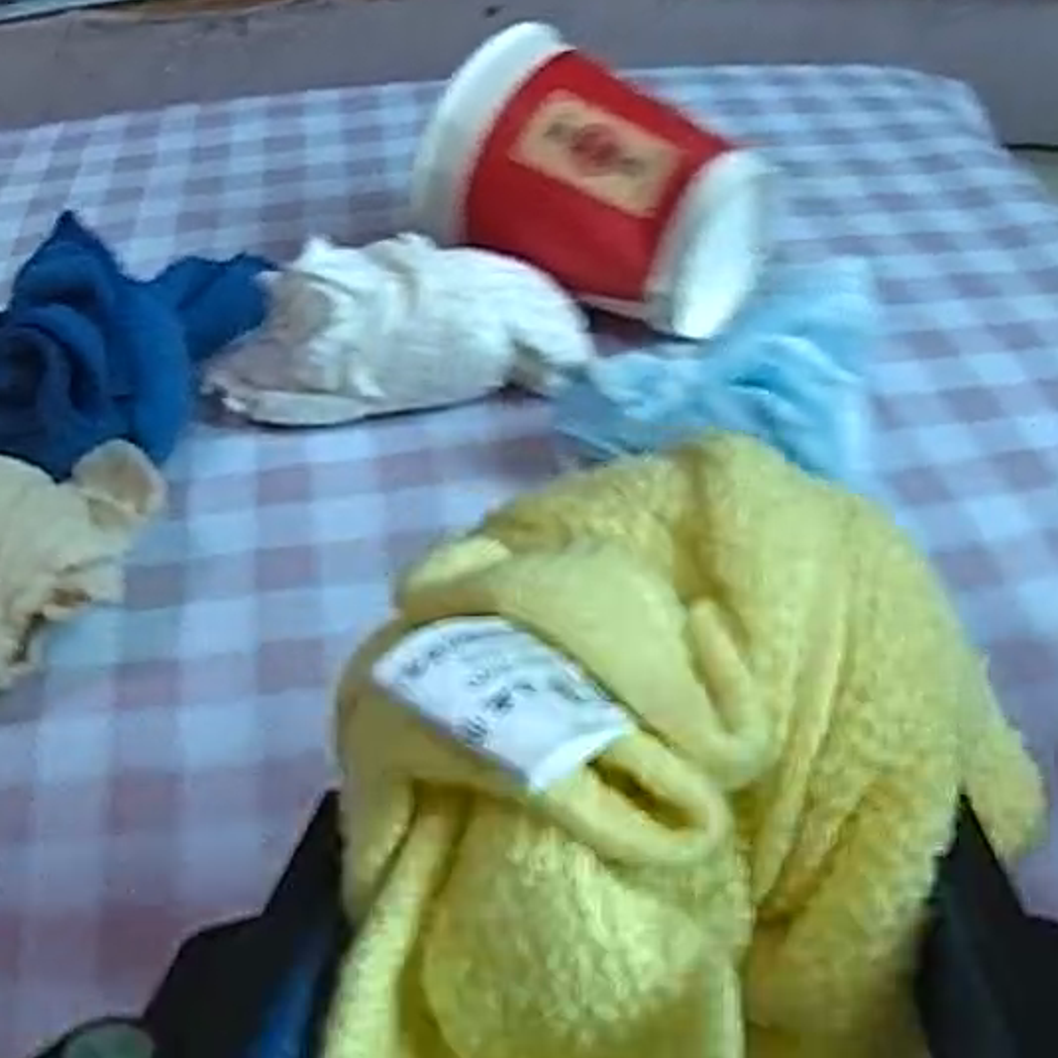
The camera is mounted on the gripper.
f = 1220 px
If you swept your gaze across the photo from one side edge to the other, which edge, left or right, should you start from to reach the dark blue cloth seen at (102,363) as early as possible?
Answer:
left
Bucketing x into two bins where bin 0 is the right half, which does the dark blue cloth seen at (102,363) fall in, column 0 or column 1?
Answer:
column 1
